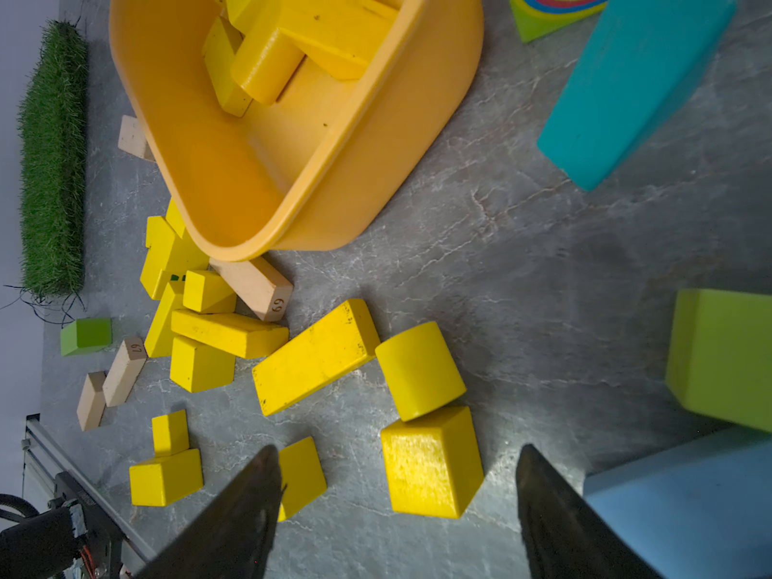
Q1. Seen from the camera, does the yellow cube at (416, 360) appear closer or farther than the green block at (760, 368)?
A1. farther

Q2. Keeping the gripper fixed, which way in the image must the green block at (760, 368) be moved to line up with it: left or right?
A2. left

Q3. Tell me if the gripper is on the right or left side of the yellow block at (332, 348) as shown in the photo.
A3. right

